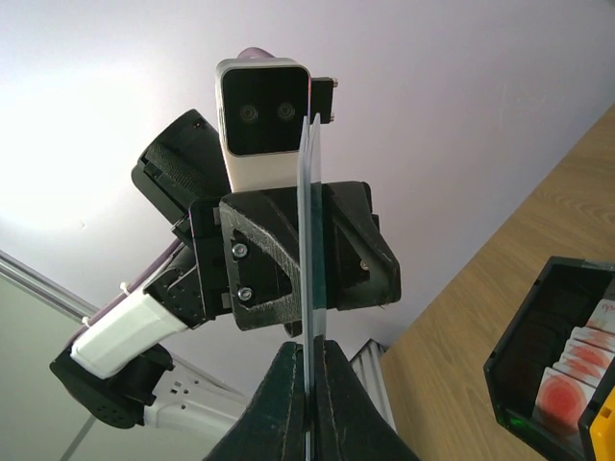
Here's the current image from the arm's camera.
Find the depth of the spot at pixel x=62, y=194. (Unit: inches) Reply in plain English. The spot at pixel x=62, y=194 has a depth from the camera of 26.8 inches.
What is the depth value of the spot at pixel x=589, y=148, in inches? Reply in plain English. In camera coordinates, the spot at pixel x=589, y=148 has a depth of 22.3 inches.
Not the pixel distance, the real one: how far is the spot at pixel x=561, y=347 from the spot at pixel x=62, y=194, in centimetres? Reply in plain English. The Euclidean distance from the spot at pixel x=561, y=347 to the spot at pixel x=62, y=194 measures 79.5 centimetres.
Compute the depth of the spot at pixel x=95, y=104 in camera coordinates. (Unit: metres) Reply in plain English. Along the camera's viewing axis, the spot at pixel x=95, y=104 is 0.629 metres out.
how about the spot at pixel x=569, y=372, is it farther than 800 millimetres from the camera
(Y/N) N.
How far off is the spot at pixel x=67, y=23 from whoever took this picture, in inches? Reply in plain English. The distance from the camera to the spot at pixel x=67, y=23 is 23.2 inches.
